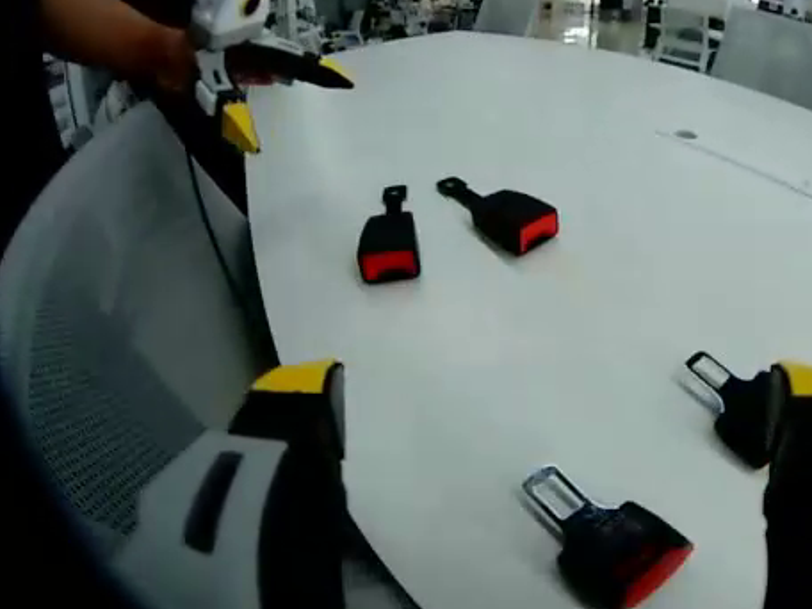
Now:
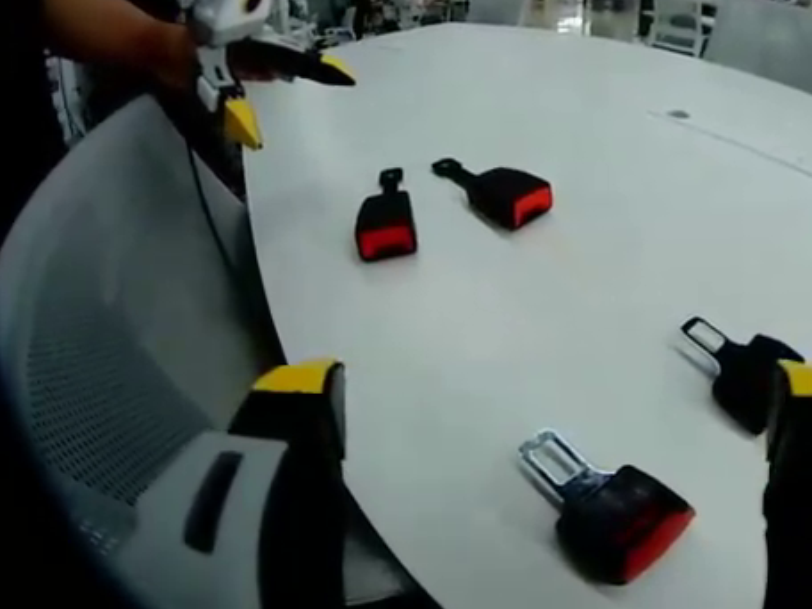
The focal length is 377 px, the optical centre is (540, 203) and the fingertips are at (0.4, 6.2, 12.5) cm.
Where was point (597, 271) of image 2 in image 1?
[602, 300]
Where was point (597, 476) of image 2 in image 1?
[599, 511]
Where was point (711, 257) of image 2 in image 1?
[716, 286]
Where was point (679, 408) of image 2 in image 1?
[681, 442]
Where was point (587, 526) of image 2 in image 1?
[588, 559]
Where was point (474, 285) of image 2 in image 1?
[478, 312]
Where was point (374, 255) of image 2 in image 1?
[377, 278]
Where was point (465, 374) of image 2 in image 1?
[469, 403]
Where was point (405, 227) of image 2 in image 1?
[408, 250]
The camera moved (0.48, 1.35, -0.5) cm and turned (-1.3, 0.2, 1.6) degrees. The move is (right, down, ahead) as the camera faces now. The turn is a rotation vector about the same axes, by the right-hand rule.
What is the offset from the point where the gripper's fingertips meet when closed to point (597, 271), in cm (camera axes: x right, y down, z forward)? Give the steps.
In image 1: (602, 300)
Lens distortion: too large to triangulate
Depth ~ 28.2 cm
Right of the camera ~ 4.4 cm
Down from the camera ~ 5.2 cm
Offset = (right, down, depth) - fingertips = (4.4, 5.2, 28.2) - (0.4, 6.2, 12.5) = (4.0, -1.0, 15.7) cm
Would the fingertips close on that exact spot? no
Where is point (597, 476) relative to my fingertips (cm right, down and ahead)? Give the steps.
In image 1: (599, 511)
Lens distortion: too large to triangulate
Depth ~ 13.8 cm
Right of the camera ~ 2.6 cm
Down from the camera ~ 12.5 cm
Offset = (right, down, depth) - fingertips = (2.6, 12.5, 13.8) - (0.4, 6.2, 12.5) = (2.2, 6.3, 1.3) cm
Would the fingertips close on that exact spot? no
